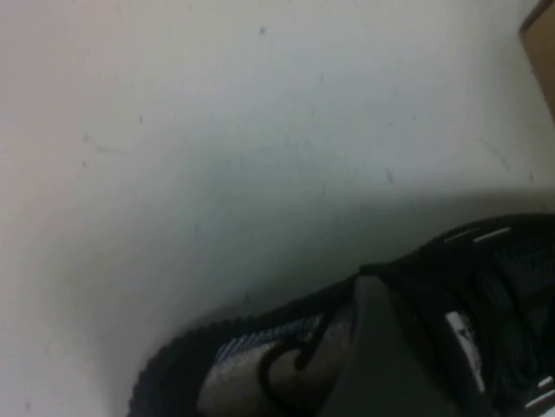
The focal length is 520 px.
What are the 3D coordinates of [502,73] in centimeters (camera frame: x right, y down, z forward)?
(14.9, -9.0, 33.7)

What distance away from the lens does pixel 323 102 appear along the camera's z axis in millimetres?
315

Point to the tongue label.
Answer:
(460, 334)

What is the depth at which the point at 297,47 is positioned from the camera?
1.066ft

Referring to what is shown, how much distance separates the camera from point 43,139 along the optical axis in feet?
0.939

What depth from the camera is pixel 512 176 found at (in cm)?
31.6

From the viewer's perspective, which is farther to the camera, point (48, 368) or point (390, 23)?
point (390, 23)

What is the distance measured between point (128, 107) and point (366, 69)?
146 mm

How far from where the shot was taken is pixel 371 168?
0.306 metres

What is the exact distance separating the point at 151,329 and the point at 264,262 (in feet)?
0.222

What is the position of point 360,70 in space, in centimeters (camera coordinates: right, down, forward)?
(5.6, -8.9, 32.5)

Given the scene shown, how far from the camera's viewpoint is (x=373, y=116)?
1.038 ft

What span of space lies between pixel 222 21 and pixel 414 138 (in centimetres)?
13.8

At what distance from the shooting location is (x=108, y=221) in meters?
0.277

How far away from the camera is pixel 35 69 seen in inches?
11.73

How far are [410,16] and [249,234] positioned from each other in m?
0.182

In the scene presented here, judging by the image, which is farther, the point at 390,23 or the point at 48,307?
the point at 390,23
